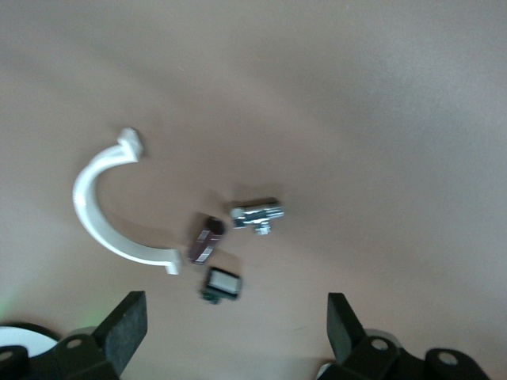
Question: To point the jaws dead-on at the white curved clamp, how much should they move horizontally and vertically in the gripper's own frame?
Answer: Left by 11.9 cm, then up by 9.2 cm

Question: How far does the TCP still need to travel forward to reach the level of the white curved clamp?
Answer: 15.2 cm

